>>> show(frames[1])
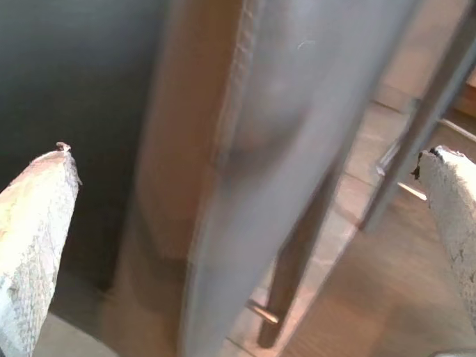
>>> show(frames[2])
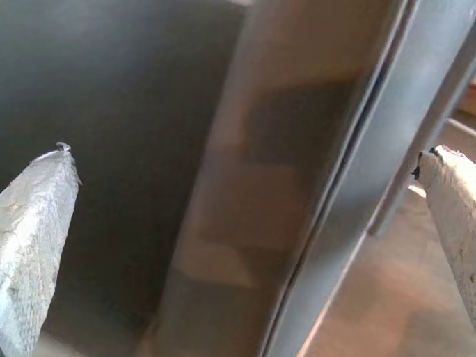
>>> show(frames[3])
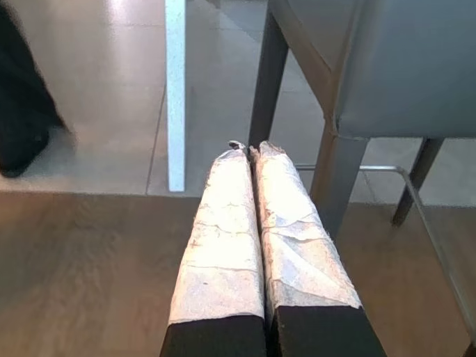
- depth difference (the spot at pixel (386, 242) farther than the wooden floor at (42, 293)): 19 cm
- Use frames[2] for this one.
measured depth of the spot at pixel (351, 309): 91 cm
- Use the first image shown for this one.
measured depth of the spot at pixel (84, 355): 75 cm
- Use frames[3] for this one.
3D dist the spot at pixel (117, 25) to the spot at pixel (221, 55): 53 cm
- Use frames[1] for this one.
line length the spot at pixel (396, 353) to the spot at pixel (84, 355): 58 cm
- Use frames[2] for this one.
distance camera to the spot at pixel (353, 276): 98 cm
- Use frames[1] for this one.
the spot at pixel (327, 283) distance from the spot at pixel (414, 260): 24 cm
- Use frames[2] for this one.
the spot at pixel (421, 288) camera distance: 98 cm
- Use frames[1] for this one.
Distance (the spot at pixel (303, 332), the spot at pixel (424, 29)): 87 cm
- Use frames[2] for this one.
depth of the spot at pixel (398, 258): 104 cm
